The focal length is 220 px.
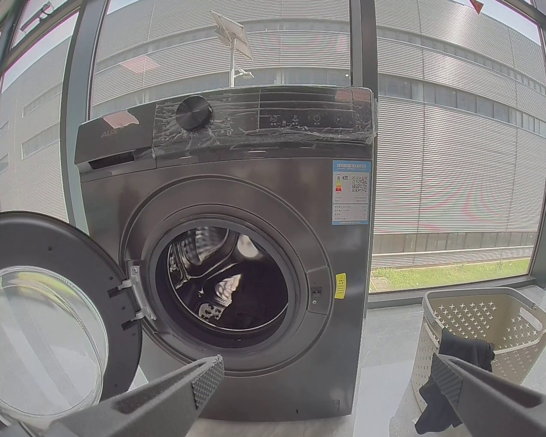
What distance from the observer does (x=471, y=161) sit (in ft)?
2.85

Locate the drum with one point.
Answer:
(225,286)

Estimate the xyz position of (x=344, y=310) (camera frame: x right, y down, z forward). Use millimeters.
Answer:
(140, 185, 405)

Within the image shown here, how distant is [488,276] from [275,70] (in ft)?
5.68

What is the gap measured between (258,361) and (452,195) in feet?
3.79

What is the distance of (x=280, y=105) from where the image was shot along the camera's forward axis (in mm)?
345

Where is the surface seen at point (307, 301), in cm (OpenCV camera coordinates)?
(6.4, 16.3, 41.8)

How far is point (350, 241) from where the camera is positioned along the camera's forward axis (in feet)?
1.24

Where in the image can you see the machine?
(255, 242)

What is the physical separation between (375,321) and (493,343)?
54.8 cm

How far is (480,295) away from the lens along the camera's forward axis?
48.6 centimetres

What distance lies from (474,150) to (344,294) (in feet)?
3.76

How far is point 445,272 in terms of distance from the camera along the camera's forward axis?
1011 millimetres

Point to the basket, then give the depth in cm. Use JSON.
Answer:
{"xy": [486, 322], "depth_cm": 48.1}

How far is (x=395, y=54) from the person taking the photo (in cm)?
82.7

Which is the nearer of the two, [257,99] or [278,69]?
[257,99]

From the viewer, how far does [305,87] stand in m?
0.34

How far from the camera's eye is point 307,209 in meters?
0.38

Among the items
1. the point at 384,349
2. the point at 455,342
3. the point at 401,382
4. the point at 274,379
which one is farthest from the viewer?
the point at 384,349

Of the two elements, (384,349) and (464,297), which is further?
(384,349)
